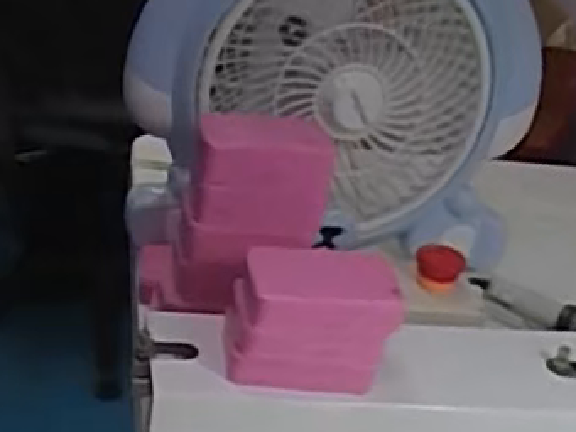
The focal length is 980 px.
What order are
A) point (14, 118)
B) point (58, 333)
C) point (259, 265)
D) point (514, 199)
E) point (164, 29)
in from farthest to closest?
point (58, 333), point (14, 118), point (514, 199), point (164, 29), point (259, 265)

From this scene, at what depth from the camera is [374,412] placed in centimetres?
48.9

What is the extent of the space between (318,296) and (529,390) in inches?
5.30

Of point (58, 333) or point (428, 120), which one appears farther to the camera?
point (58, 333)

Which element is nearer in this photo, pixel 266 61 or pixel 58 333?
pixel 266 61

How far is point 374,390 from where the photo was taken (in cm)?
48.5

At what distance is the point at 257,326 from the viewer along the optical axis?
1.505ft

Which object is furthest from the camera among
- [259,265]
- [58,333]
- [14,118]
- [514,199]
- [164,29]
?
[58,333]

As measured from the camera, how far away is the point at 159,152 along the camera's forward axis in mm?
784

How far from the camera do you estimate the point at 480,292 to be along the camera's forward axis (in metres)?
0.650

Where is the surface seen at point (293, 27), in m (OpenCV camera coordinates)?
(0.003, -0.117, 0.610)

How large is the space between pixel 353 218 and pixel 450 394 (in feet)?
0.620

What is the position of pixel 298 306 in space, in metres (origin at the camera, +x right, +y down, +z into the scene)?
(0.004, 0.042, 0.454)

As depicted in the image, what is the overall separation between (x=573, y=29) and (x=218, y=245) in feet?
4.329

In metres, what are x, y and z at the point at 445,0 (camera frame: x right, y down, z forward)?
(0.104, -0.144, 0.672)

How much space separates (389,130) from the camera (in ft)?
2.097

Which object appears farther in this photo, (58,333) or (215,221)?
(58,333)

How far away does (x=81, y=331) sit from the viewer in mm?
1641

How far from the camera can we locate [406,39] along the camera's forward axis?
62.5cm

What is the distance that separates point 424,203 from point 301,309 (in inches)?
9.69

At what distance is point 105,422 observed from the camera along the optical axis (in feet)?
5.198

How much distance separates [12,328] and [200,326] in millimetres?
1206

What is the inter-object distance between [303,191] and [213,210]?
49 millimetres
